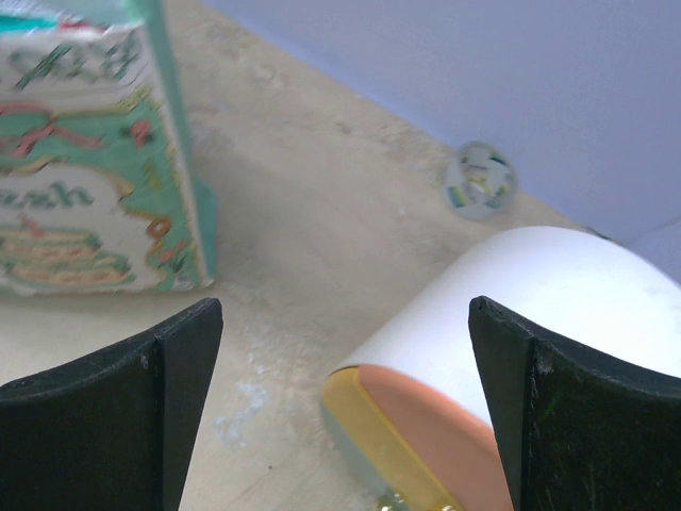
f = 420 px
**Question:** Pixel (x=1, y=169) is it farther from camera than pixel (x=259, y=301)? Format: JSON
**Answer:** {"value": false}

**Question:** For this image, determine the depth of pixel (x=459, y=301). Answer in centimetres. Format: JSON
**Answer:** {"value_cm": 25.4}

**Question:** Kindly provide the distance between pixel (x=308, y=236) and pixel (x=360, y=221). Answer in centimetres. Format: JSON
**Answer:** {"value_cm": 7.0}

**Question:** Range to pixel (x=584, y=241)? Answer in centimetres. Format: JSON
**Answer:** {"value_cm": 27.2}

**Question:** Give me the depth of pixel (x=360, y=221). Answer in centimetres. Format: JSON
**Answer:** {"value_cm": 50.5}

**Question:** Give an estimate of the distance between pixel (x=1, y=169) and pixel (x=526, y=363). Answer in centimetres. Format: JSON
**Answer:** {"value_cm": 25.7}

